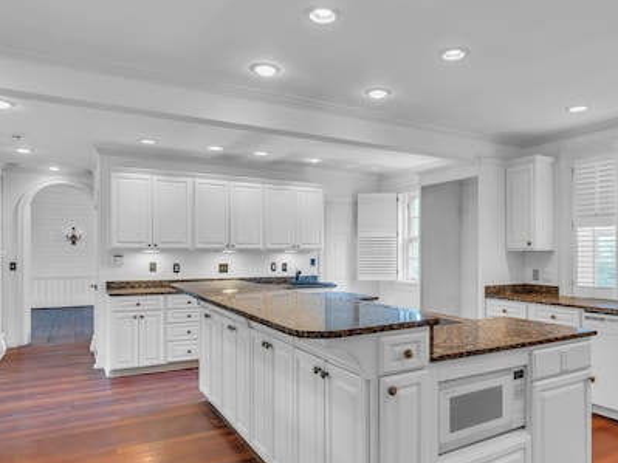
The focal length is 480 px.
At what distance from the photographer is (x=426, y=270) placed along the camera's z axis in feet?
21.3

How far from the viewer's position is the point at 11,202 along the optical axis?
695 centimetres

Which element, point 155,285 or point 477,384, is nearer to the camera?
point 477,384

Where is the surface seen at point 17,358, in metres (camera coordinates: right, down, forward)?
(-3.61, 1.60, 6.33)

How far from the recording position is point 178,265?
625cm

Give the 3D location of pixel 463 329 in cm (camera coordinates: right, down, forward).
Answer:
(87, 55, 257)

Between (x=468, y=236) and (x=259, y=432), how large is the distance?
428cm

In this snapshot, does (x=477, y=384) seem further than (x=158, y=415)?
No

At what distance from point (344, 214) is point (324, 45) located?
15.1ft

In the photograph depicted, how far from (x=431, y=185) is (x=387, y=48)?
3363 millimetres

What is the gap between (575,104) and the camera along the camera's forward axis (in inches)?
145

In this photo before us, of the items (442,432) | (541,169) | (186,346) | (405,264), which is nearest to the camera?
(442,432)

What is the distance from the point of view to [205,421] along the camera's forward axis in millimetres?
3864

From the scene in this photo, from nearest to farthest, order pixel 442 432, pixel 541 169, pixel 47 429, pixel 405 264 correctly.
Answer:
pixel 442 432
pixel 47 429
pixel 541 169
pixel 405 264

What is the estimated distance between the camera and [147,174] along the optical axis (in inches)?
227

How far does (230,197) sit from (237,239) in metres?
0.54

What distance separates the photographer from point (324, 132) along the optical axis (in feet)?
12.8

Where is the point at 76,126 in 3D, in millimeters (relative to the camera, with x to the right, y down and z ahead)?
(-2066, -941, 4593)

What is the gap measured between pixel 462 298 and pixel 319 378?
454 cm

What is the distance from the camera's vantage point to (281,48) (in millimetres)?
2855

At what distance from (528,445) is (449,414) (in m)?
0.54

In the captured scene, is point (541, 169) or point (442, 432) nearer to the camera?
point (442, 432)

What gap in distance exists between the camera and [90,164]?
21.4ft
